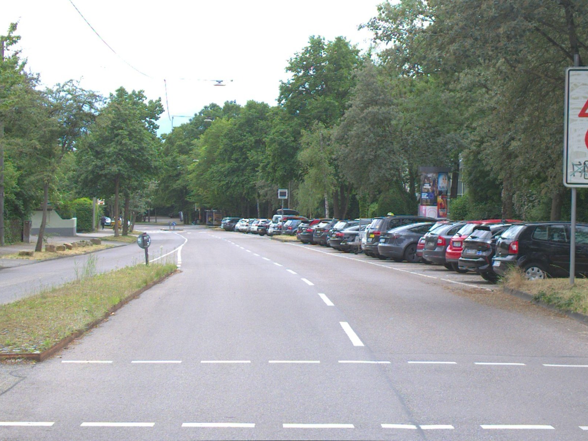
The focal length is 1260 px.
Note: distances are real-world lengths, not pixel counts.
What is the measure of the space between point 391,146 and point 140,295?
4614 cm

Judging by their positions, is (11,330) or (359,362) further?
(11,330)

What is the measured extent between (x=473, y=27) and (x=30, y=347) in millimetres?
10309

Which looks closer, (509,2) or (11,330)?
(11,330)

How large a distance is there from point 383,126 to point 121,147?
20.0 metres

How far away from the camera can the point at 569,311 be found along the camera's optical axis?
1918 cm

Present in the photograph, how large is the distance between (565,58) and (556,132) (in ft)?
17.1

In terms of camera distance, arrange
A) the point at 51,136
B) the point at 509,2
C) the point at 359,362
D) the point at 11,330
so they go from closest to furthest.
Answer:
the point at 359,362
the point at 11,330
the point at 509,2
the point at 51,136

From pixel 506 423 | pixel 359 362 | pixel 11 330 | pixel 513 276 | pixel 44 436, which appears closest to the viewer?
pixel 44 436

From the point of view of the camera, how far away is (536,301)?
2224 centimetres

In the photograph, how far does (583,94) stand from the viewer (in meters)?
21.2

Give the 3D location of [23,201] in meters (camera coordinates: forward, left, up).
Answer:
(60.71, 13.08, 0.89)

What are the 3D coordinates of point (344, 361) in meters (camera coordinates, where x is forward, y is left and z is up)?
(13.21, -0.53, -1.47)

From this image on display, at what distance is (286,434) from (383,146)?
57666 millimetres

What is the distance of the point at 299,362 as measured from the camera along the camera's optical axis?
12.8m

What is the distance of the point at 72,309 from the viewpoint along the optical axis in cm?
1782

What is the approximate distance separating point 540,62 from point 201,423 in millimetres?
15561

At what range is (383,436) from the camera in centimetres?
866

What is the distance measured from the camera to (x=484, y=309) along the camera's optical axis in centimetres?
2055

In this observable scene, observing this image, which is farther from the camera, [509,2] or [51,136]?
[51,136]

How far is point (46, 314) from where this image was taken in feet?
55.9

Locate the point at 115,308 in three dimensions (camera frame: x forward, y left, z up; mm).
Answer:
(17955, 2550, -1254)

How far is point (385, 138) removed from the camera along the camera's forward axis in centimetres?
6562
